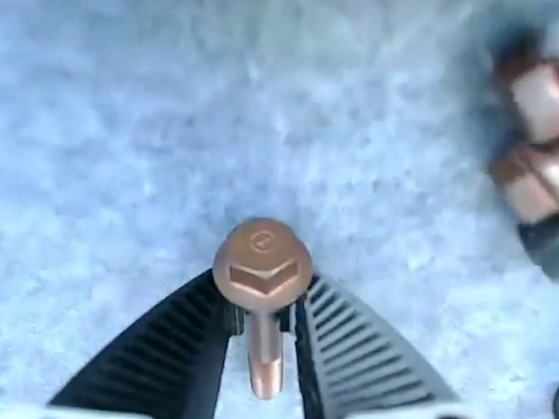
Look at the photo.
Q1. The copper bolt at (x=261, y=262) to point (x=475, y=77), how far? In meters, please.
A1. A string stretched from the copper bolt at (x=261, y=262) to point (x=475, y=77) would measure 0.055 m.

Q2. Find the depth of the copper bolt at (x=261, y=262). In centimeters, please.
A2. The range from the camera to the copper bolt at (x=261, y=262) is 10.4 cm.

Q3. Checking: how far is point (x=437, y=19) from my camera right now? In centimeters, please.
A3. The camera sees point (x=437, y=19) at a depth of 8.5 cm.

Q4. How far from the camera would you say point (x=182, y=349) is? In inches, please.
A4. The depth of point (x=182, y=349) is 3.8 in.

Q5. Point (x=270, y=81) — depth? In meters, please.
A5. Point (x=270, y=81) has a depth from the camera of 0.093 m.

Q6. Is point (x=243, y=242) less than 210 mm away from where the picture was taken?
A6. Yes

